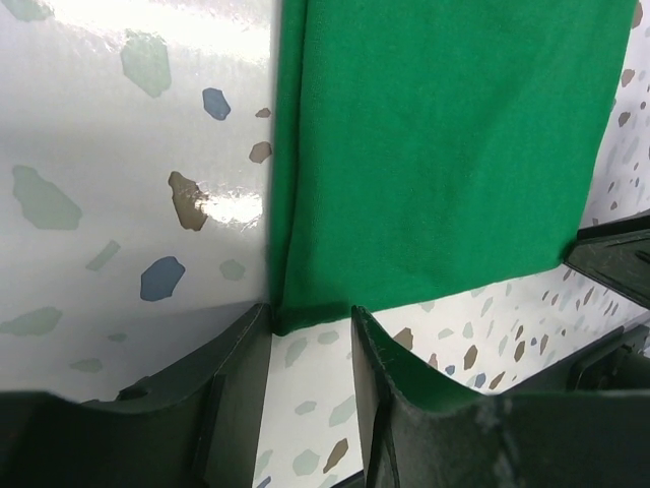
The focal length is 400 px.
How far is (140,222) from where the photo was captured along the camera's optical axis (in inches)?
4.56

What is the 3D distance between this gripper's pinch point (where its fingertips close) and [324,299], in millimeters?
12

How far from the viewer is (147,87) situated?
10.7 cm

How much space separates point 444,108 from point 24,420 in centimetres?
16.5

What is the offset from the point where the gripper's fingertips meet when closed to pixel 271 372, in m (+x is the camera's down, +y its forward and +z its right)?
(0.027, 0.015, -0.017)

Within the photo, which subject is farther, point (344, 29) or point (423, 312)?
point (423, 312)

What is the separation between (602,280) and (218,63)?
23.8cm

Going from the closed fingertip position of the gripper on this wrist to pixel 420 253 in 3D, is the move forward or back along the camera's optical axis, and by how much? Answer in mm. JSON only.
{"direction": "forward", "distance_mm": 30}

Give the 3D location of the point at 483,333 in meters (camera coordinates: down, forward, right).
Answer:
(0.058, 0.262, 0.101)

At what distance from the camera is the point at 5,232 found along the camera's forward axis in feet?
0.321

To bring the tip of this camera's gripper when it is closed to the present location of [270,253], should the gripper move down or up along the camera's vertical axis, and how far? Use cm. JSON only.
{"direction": "up", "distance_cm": 2.2}

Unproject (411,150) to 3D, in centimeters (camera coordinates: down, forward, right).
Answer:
(-3.9, 16.0, 3.2)

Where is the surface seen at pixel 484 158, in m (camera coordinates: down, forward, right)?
(-0.042, 0.184, 0.072)

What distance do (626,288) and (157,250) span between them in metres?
0.251

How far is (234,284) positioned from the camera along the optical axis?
141mm

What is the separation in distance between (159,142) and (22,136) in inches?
1.23

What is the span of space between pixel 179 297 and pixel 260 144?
5.7 cm

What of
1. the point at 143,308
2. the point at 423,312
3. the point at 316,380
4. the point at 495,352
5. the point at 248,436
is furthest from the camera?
the point at 495,352

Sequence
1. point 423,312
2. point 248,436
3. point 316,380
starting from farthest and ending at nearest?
point 423,312, point 316,380, point 248,436

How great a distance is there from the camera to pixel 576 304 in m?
0.349

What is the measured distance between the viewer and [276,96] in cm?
12.9

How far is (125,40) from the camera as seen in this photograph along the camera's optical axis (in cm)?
10.0

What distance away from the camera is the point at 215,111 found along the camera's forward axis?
0.390 ft

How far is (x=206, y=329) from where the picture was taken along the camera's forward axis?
0.140 metres

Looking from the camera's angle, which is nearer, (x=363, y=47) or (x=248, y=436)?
(x=248, y=436)

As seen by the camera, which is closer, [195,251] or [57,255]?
[57,255]

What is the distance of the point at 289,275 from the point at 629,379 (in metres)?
0.438
